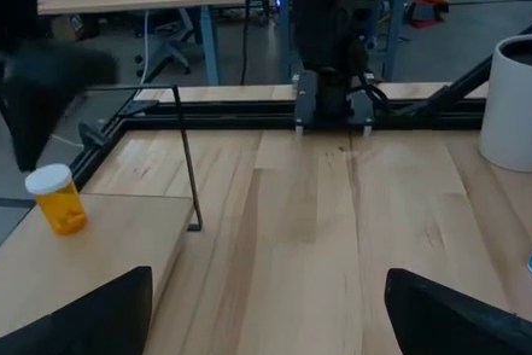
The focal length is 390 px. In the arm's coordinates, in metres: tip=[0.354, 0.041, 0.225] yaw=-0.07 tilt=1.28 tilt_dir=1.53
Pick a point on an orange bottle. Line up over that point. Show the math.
Orange bottle: at (50, 185)
Going straight down, the gripper lands: below the image
Offset right in the image ≈ -0.209 m
Offset up in the image ≈ 0.252 m
Image right, in the arm's axes = (cos(yaw), sin(yaw)) = (cos(-0.07), sin(-0.07)) = (0.998, -0.070)
Image up, in the arm's axes = (-sin(yaw), cos(yaw)) = (0.070, 0.998)
Move = offset right × image right + offset up × image up = -0.209 × (0.998, -0.070) + 0.252 × (0.070, 0.998) = (-0.191, 0.266) m
Target = tip + move = (0.354, 0.041) + (-0.191, 0.266) = (0.163, 0.307) m
Distance to move = √((-0.191)² + 0.266²) = 0.327 m
Lined up before the move (within 0.02 m)? 0.327 ≥ 0.02, so no
